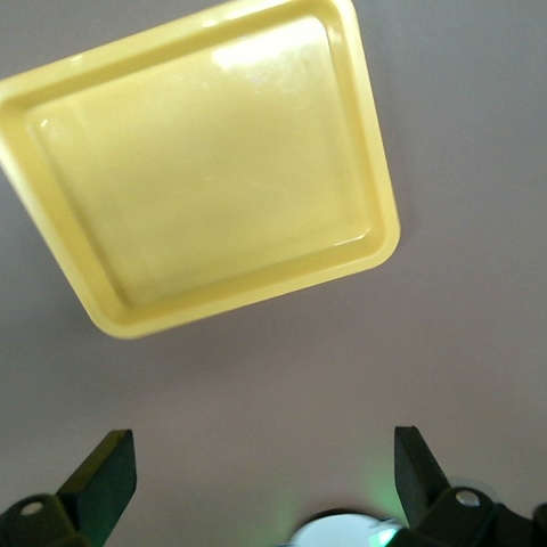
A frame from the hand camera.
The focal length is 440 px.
Along the tool's pointing axis, how far past the tip is the yellow tray at 194,162?
Answer:
Close to 278 millimeters.
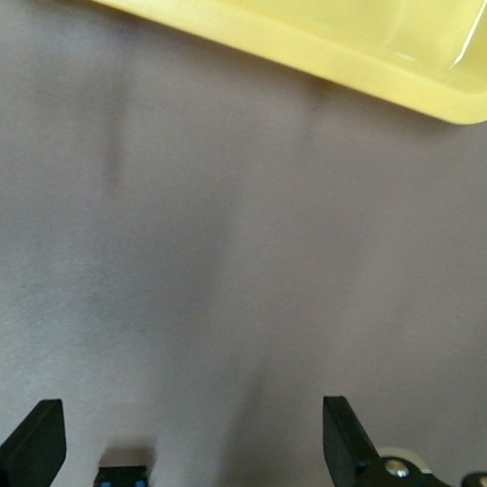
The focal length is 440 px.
Along the tool's pointing axis, how far past the tip is the yellow tray at 451,45?
Answer:
Close to 79 millimeters.
